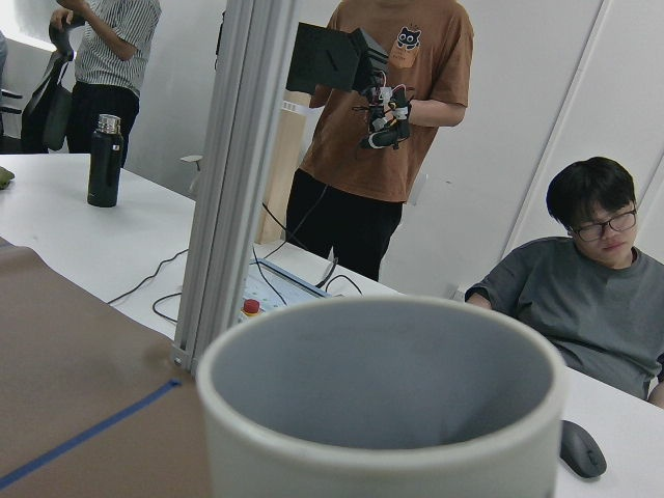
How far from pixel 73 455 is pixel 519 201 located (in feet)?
6.873

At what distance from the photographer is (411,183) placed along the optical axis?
161.1cm

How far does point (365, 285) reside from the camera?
117.6cm

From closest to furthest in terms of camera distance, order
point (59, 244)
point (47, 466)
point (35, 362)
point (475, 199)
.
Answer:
point (47, 466) < point (35, 362) < point (59, 244) < point (475, 199)

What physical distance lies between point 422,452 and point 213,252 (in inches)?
16.87

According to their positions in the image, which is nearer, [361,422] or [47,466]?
[361,422]

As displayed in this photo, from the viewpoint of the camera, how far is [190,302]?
52.1cm

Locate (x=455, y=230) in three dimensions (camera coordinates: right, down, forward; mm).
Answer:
(595, -80, 2327)

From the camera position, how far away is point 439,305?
0.484 ft

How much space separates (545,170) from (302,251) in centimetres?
134.5

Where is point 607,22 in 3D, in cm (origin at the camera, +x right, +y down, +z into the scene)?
(108.5, -89.2, 189.0)

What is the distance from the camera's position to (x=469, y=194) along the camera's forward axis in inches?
89.03

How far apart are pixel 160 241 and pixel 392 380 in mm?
1063

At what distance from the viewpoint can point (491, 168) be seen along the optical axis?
7.202 feet

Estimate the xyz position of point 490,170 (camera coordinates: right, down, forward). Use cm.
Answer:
(71.9, -35.2, 219.9)

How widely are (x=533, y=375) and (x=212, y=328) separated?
431mm

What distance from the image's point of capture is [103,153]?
117.6cm

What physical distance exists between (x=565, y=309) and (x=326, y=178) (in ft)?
2.651

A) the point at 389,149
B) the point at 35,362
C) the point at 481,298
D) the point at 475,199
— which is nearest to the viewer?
the point at 35,362

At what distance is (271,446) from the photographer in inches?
3.61

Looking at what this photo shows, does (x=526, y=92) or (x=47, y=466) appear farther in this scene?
(x=526, y=92)

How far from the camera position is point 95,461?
0.411 m
